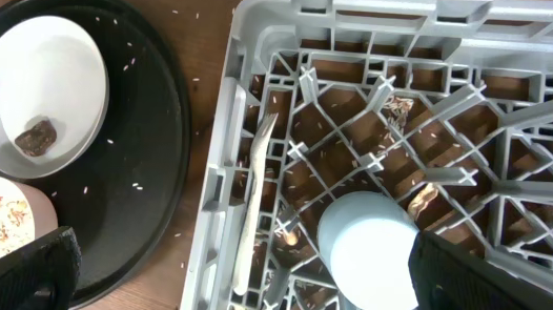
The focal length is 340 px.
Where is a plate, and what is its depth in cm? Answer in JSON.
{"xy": [38, 91], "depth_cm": 40.6}
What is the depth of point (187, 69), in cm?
36.8
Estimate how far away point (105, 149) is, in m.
0.373
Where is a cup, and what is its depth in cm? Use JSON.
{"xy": [370, 250], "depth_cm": 20.0}
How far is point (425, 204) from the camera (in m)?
0.288
